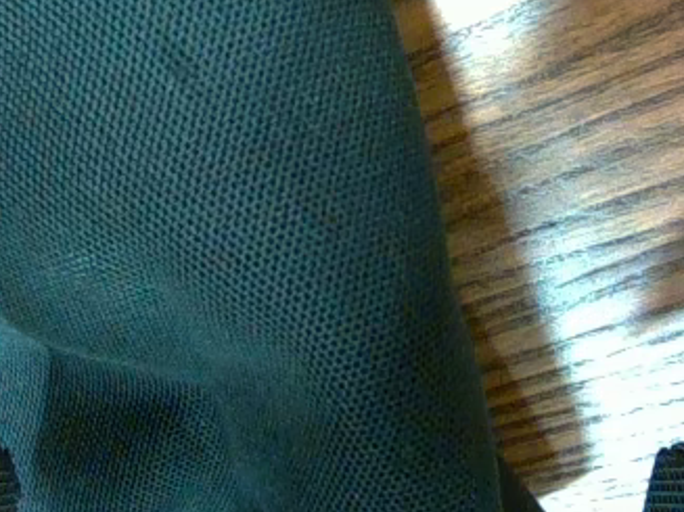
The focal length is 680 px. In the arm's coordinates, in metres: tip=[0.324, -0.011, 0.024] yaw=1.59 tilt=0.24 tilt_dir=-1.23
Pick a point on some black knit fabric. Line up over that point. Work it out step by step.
Black knit fabric: at (55, 233)
Spot straight below the gripper: (333, 464)
Offset right in the image ≈ -0.044 m
Offset up in the image ≈ 0.028 m
Image right, in the arm's axes = (cos(yaw), sin(yaw)) = (cos(1.59), sin(1.59)) = (-0.019, 1.000)
Image up, in the arm's axes = (-sin(yaw), cos(yaw)) = (-1.000, -0.019)
Move = offset right × image right + offset up × image up = -0.044 × (-0.019, 1.000) + 0.028 × (-1.000, -0.019) = (-0.027, -0.045) m
Goal = tip + move = (0.324, -0.011) + (-0.027, -0.045) = (0.297, -0.056) m
Length of the move = √((-0.027)² + (-0.045)²) = 0.052 m
Lined up before moving (within 0.02 m)? 0.052 ≥ 0.02, so no
